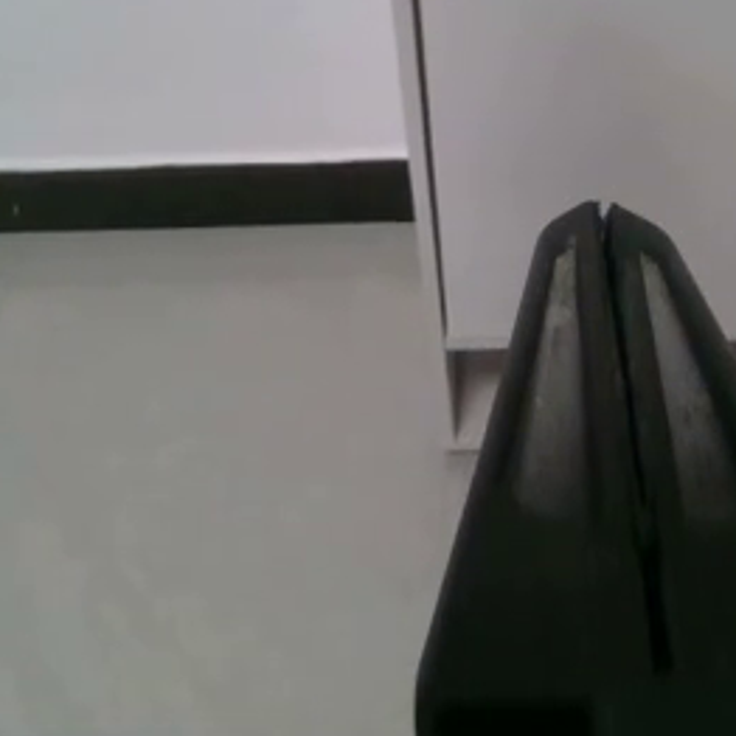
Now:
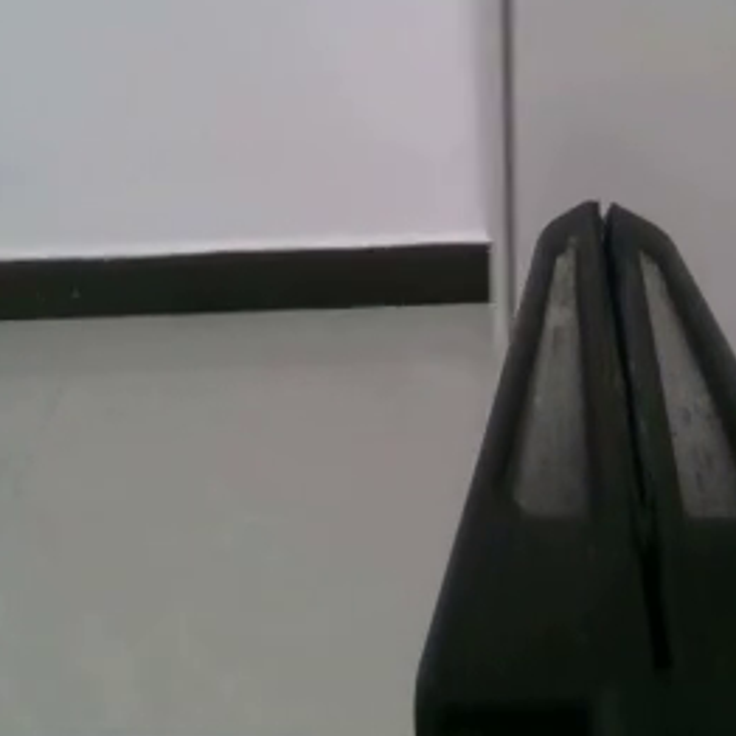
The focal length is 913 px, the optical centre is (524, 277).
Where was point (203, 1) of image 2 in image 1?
out of view
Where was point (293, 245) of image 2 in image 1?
[234, 161]
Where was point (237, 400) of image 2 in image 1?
[178, 319]
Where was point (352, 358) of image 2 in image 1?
[297, 277]
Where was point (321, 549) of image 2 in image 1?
[258, 470]
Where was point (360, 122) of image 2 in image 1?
[297, 32]
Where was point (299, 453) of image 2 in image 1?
[239, 374]
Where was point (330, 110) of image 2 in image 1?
[264, 19]
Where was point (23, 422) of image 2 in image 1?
out of view
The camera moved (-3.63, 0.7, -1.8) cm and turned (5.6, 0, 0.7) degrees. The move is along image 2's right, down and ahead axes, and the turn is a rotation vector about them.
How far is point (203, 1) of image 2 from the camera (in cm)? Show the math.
In image 1: out of view, so can't triangulate
Depth by eye ~ 54.4 cm
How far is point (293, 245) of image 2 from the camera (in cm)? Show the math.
In image 1: (234, 161)
Lens distortion: small
Corrected for the turn = (234, 161) rotated by (-5.6, 0, -0.7) degrees = (235, 254)
Disparity in x = 235 - 293 = -58 px
Pixels from centre = 235 - 524 = -289 px
Depth = (focal length * move right - pixels from centre * move ahead) / disparity = (913 * (-3.63) - (-289) * (-1.8)) / (-58) = (-3314.19 - 520.2) / (-58) = -3834.39 / (-58) = 66.1 cm
